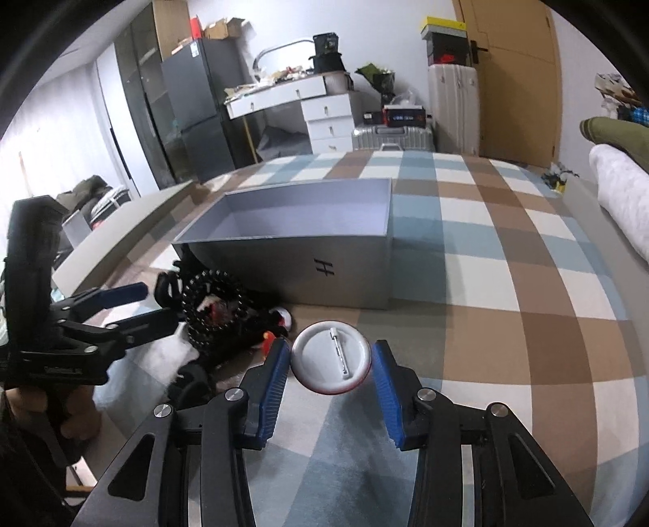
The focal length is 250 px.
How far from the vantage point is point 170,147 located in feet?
6.100

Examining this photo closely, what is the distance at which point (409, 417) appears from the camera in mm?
65

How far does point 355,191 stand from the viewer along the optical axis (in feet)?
0.683

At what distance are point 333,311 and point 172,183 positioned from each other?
288.0 cm

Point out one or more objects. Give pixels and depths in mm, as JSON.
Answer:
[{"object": "beige board", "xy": [121, 231], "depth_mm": 338}, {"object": "open silver box", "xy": [308, 227], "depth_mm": 253}, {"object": "round white pin badge", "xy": [331, 358], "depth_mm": 121}]

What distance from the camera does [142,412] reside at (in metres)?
0.136

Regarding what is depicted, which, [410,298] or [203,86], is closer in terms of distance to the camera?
[410,298]

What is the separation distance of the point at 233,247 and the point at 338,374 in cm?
11.5

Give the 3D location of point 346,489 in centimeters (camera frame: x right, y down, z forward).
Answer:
(0.8, 10.7, 9.6)

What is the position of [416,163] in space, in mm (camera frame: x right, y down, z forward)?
(156, -216, 404)

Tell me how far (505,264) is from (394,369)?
0.578 ft

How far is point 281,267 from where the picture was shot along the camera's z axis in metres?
0.171

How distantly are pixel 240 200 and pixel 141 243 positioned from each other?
0.243 metres

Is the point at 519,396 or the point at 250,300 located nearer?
the point at 519,396

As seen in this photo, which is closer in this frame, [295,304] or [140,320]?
[140,320]

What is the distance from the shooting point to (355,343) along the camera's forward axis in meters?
0.125

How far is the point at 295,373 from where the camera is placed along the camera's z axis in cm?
11.5

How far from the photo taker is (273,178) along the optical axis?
1.495 feet
